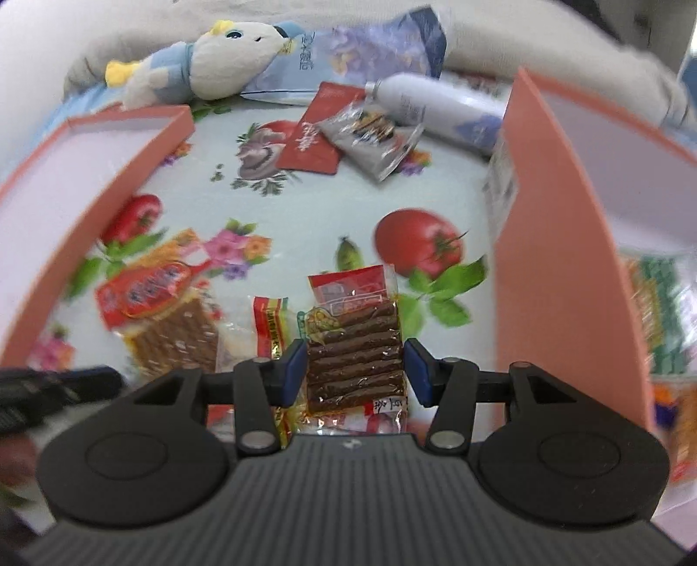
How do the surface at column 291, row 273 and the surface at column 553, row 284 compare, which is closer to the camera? The surface at column 553, row 284
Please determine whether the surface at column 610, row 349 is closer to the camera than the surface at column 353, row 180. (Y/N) Y
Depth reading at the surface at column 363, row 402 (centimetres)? Approx. 14.3cm
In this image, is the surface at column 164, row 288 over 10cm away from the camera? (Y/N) Y
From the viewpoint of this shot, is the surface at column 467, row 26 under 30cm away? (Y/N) N
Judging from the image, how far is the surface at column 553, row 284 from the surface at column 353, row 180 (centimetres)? Approx. 19.7cm
